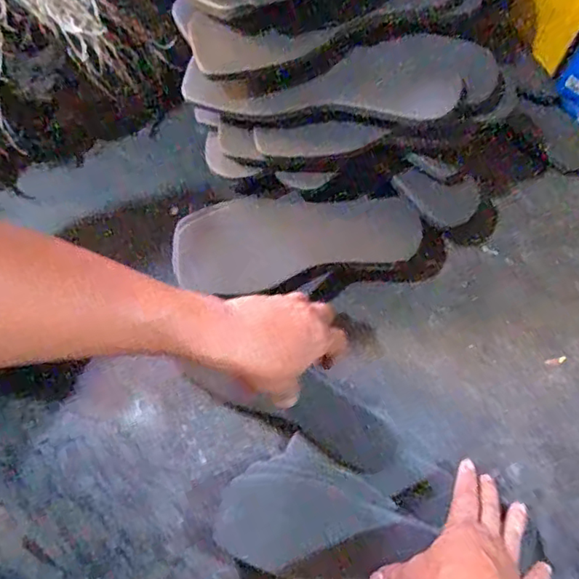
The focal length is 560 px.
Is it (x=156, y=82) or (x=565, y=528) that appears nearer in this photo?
(x=565, y=528)

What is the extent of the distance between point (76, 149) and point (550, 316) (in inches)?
21.18

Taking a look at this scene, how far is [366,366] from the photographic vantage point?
555 mm

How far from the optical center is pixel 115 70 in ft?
1.91

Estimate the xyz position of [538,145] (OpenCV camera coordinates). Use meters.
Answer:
(0.257, -0.148, 0.578)

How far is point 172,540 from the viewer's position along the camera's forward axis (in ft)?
1.74

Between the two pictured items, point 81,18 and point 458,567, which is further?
point 81,18

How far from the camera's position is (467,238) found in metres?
0.57

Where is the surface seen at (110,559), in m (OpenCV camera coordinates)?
(-0.169, 0.254, 0.528)

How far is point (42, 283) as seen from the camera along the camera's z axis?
0.33m

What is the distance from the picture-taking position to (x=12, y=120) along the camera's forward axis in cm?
57.3

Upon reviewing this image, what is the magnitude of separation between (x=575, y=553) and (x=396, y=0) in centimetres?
50.9

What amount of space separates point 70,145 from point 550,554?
0.63m

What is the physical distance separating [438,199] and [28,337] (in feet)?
1.30

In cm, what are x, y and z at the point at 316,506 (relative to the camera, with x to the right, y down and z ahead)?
(2.5, 20.2, 52.1)

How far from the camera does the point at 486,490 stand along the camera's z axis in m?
0.49

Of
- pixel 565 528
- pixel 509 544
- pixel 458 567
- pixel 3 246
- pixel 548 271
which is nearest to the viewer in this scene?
pixel 3 246

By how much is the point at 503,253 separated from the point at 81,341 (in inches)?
16.58

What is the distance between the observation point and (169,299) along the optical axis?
387 mm

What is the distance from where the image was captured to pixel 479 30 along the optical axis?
491mm

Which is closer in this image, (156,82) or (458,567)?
(458,567)

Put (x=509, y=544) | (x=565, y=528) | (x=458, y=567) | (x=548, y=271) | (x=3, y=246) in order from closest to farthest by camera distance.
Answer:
(x=3, y=246), (x=458, y=567), (x=509, y=544), (x=565, y=528), (x=548, y=271)

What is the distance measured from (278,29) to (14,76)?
0.892ft
